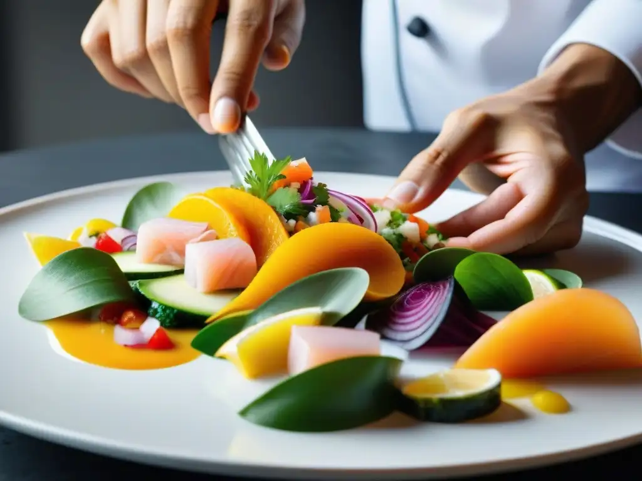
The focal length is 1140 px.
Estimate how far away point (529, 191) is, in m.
0.712
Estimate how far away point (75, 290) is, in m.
0.587
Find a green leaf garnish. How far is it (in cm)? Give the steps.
Location: (293, 298)
Opposite edges: (192, 341), (368, 277)
Apparent size = √((368 - 192)² + (341 - 277)²) = 187 px
Real size ≈ 9.0 cm
Distance = focal length × real size / apparent size = 1140 × 9.0 / 187 = 54.9 cm
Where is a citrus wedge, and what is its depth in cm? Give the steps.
Location: (267, 343)
Opposite edges: (234, 364), (320, 309)
Apparent size = √((320 - 234)² + (364 - 309)²) = 102 px
Real size ≈ 4.7 cm
Distance = focal length × real size / apparent size = 1140 × 4.7 / 102 = 52.5 cm
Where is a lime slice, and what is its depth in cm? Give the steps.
Location: (452, 396)
Opposite edges: (402, 402), (500, 389)
Apparent size = √((500 - 402)² + (402 - 389)²) = 99 px
Real size ≈ 4.2 cm
Distance = focal length × real size / apparent size = 1140 × 4.2 / 99 = 48.4 cm
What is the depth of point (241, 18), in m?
0.787
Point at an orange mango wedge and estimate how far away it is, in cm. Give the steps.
Location: (320, 259)
Opposite edges: (209, 320), (394, 249)
Apparent size = √((394 - 209)² + (320 - 249)²) = 198 px
Real size ≈ 10.2 cm
Distance = focal length × real size / apparent size = 1140 × 10.2 / 198 = 58.7 cm
